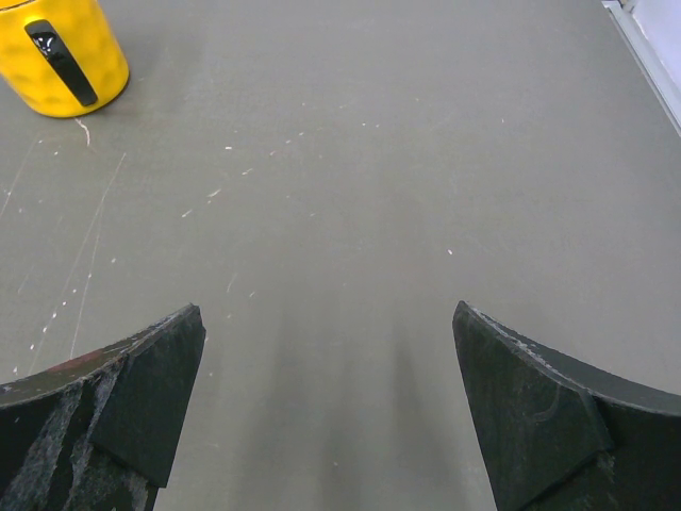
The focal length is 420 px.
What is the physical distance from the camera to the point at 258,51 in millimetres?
358

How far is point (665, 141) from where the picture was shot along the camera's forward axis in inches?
11.38

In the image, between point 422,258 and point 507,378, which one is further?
point 422,258

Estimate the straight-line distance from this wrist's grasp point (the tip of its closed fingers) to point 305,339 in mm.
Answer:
81

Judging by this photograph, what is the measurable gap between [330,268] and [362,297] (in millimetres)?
26

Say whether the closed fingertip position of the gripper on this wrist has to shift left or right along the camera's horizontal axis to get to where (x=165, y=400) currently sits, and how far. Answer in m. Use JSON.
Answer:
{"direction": "left", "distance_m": 0.044}

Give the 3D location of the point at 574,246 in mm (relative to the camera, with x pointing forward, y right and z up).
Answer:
(248, 140, 8)

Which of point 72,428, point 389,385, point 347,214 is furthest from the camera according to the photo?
point 347,214

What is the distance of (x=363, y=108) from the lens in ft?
1.039

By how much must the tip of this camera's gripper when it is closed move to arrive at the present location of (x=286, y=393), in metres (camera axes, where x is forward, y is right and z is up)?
(0.062, -0.024, -0.048)

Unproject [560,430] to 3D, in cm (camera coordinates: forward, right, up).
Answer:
(8.1, 4.3, -3.4)

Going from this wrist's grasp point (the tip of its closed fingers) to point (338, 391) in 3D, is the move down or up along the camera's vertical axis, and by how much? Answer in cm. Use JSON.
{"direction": "down", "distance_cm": 4.7}

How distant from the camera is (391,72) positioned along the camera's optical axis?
337 millimetres

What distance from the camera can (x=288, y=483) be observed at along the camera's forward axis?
0.190m

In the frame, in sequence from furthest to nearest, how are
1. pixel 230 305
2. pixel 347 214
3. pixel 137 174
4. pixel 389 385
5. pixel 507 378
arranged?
1. pixel 137 174
2. pixel 347 214
3. pixel 230 305
4. pixel 389 385
5. pixel 507 378

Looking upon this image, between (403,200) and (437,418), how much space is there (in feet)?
0.440

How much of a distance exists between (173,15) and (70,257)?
0.879 ft

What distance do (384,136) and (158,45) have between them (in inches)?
9.11

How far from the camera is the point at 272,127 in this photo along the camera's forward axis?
12.19 inches

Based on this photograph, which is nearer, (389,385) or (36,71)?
(389,385)

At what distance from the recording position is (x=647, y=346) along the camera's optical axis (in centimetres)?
21.6

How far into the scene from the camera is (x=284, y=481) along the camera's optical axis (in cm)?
19.1

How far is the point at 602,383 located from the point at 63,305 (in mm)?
267

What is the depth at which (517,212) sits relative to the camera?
0.861 feet

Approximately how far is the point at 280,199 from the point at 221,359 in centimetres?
10.9

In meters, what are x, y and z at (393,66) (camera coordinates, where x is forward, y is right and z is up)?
(0.341, 0.043, 0.158)
